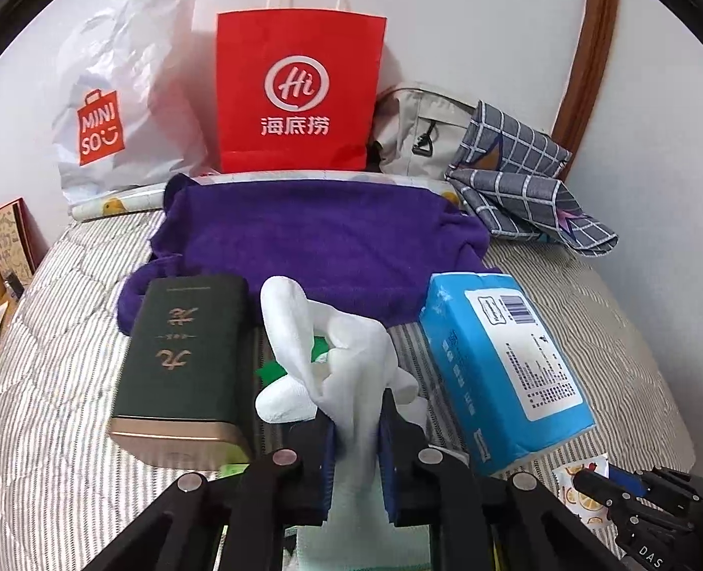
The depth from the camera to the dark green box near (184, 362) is 15.1 cm.
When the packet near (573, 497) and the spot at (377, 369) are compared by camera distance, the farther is the packet near (573, 497).
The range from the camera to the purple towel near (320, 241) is 34.3 cm.
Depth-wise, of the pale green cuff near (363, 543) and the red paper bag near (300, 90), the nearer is the pale green cuff.
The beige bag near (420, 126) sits 44.5 cm from the camera.
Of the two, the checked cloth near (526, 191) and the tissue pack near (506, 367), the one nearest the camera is the tissue pack.
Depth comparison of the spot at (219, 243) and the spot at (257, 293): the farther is the spot at (219, 243).
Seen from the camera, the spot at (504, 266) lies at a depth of 37.8 cm.
